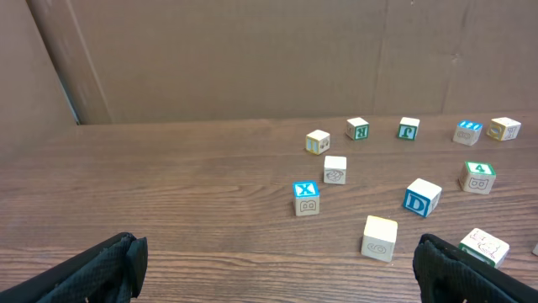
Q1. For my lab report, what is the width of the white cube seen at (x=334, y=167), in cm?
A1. 3.0 centimeters

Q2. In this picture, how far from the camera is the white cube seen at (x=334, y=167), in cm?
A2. 38.0 centimeters

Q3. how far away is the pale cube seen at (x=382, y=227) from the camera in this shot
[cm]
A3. 27.8 centimeters

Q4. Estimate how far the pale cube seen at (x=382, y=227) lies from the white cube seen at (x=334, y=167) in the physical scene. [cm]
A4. 11.9 centimeters

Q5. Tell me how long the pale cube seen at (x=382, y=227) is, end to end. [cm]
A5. 4.1 centimeters

